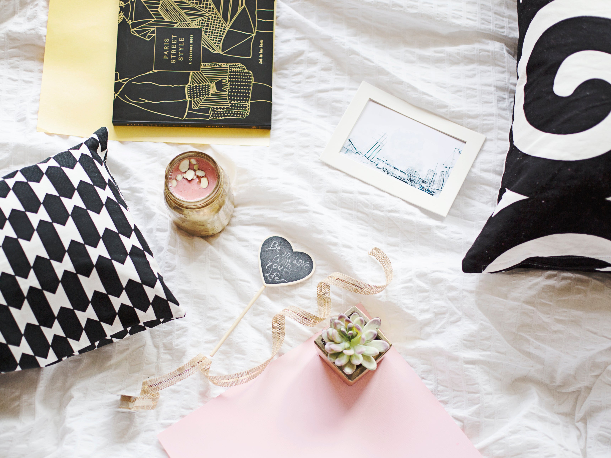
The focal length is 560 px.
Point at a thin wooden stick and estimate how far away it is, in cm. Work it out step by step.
Location: (238, 320)
Edge pixels: (210, 355), (265, 285)
Apparent span = sqrt((265 - 210)^2 + (355 - 285)^2) = 89 px
Actual span: about 12.2 cm
Depth = focal length * actual span / apparent span = 560 * 12.2 / 89 = 76.8 cm
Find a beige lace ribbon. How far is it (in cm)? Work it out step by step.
Location: (276, 332)
Edge pixels: (122, 408), (390, 266)
Apparent span = sqrt((390 - 122)^2 + (408 - 266)^2) = 303 px
Actual span: about 39.8 cm
Depth = focal length * actual span / apparent span = 560 * 39.8 / 303 = 73.6 cm
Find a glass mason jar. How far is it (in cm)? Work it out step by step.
Location: (198, 194)
Edge pixels: (185, 152), (211, 235)
Apparent span = sqrt((211 - 185)^2 + (235 - 152)^2) = 87 px
Actual span: about 11.5 cm
Depth = focal length * actual span / apparent span = 560 * 11.5 / 87 = 74.0 cm
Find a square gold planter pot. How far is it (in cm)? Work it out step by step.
Location: (359, 367)
Edge pixels: (335, 373), (369, 319)
Apparent span = sqrt((369 - 335)^2 + (373 - 319)^2) = 64 px
Actual span: about 8.2 cm
Depth = focal length * actual span / apparent span = 560 * 8.2 / 64 = 71.8 cm
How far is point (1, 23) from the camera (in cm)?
83.7
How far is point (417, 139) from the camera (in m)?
0.828
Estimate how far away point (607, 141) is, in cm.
62.9
